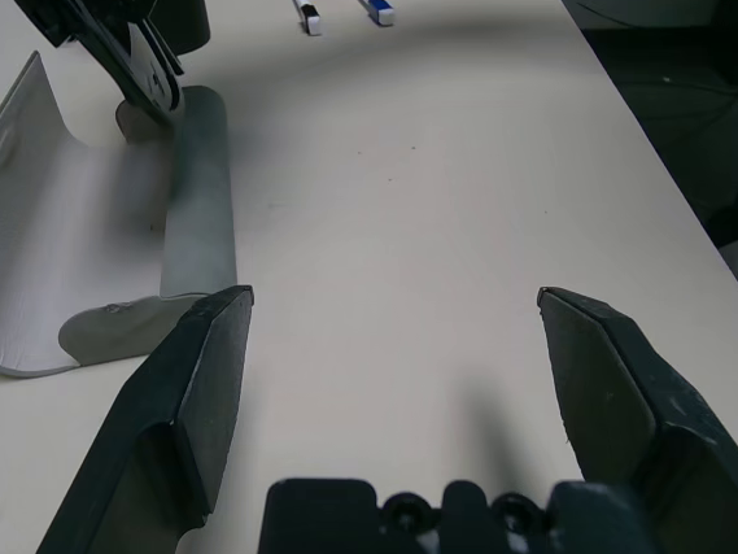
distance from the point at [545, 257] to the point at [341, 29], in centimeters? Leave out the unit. 26.8
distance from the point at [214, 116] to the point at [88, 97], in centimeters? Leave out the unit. 12.9
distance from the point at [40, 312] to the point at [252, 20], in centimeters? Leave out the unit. 31.2
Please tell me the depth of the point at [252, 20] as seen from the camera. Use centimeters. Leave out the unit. 40.5
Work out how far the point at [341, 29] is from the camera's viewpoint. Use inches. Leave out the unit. 14.9
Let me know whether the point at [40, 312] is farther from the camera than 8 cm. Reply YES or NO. YES
